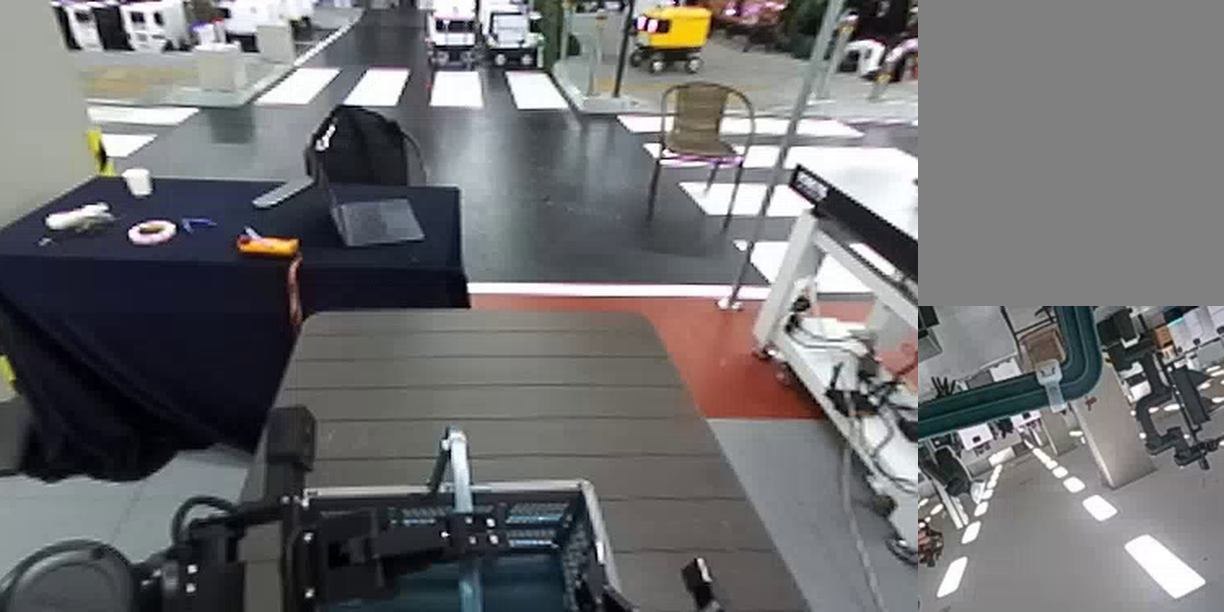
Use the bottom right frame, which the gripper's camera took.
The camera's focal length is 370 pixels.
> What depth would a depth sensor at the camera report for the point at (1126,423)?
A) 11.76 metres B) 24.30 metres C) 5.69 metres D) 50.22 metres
C
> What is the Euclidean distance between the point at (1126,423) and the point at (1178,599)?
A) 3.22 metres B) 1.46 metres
A
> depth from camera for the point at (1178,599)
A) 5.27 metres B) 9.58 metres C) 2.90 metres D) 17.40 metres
C
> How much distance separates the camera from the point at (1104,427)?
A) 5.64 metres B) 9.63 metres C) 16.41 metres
A
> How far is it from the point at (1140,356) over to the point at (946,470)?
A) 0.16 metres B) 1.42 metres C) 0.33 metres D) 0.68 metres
B
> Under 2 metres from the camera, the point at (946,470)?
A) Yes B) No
B
